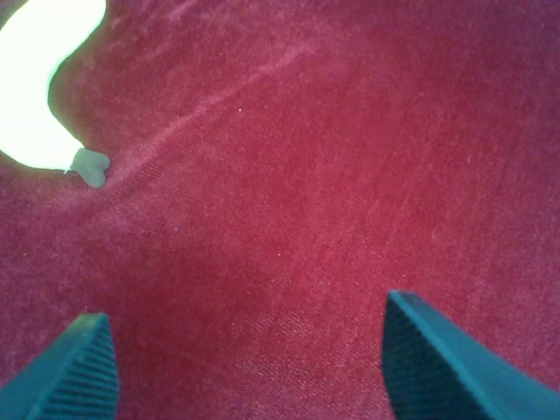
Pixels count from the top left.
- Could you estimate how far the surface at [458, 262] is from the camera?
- About 358 mm
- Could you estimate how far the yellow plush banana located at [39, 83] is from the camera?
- About 413 mm
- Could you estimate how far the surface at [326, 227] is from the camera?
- About 372 mm
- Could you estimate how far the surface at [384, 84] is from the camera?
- About 421 mm
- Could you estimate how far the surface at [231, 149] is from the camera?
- About 401 mm
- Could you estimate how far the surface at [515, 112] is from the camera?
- About 406 mm
